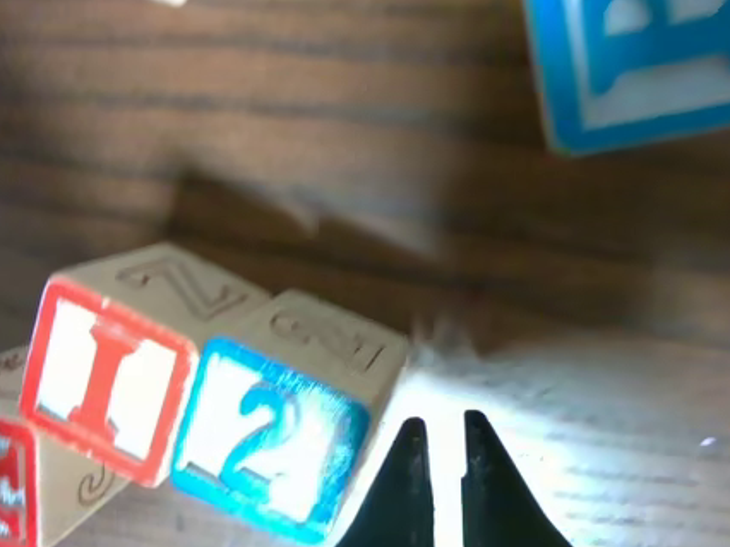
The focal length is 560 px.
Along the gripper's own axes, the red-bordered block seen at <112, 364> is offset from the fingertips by 5.3 cm to the left, 1.7 cm up and 0.5 cm forward.
